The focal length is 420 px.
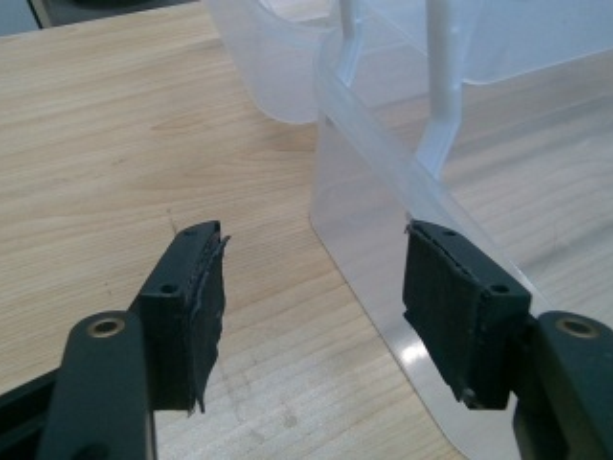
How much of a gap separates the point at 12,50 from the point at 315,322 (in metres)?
0.355

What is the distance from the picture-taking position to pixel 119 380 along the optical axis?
56mm

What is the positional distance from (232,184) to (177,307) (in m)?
0.202

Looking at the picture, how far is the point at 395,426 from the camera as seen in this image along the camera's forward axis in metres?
0.187

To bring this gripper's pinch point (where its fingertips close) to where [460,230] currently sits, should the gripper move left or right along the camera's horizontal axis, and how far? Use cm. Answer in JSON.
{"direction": "right", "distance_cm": 3.7}

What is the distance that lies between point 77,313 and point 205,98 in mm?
190

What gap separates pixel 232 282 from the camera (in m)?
0.224

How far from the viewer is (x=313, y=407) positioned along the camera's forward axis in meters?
0.189

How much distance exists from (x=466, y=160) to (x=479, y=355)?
0.246m

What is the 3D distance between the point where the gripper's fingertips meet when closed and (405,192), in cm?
4.8

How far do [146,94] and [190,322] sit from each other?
0.292 m

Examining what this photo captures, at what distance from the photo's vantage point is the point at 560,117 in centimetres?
33.6

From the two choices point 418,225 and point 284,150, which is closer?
point 418,225

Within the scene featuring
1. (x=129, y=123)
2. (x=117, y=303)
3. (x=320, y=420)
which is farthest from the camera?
(x=129, y=123)

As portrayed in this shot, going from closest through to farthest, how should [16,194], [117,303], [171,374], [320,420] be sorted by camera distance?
[171,374] → [320,420] → [117,303] → [16,194]

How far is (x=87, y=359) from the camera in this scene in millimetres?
59

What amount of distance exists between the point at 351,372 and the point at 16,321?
17.0cm

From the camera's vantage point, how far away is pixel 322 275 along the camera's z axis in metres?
0.232

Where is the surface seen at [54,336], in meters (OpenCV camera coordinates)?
(-0.126, 0.053, 0.196)

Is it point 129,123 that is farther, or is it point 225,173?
point 129,123

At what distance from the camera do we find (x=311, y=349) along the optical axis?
205mm

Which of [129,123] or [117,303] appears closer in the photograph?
[117,303]

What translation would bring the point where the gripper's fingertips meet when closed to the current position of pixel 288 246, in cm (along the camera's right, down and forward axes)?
(-1.2, 0.8, 12.9)

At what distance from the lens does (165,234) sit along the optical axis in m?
0.239

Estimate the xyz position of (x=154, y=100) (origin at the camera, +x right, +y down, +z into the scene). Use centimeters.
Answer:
(-11.8, -10.0, 31.3)

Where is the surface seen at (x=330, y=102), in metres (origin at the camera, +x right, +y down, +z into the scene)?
(0.009, -0.052, 0.172)

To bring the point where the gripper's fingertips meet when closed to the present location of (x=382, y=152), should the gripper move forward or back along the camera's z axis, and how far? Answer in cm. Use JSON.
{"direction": "forward", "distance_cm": 3.8}
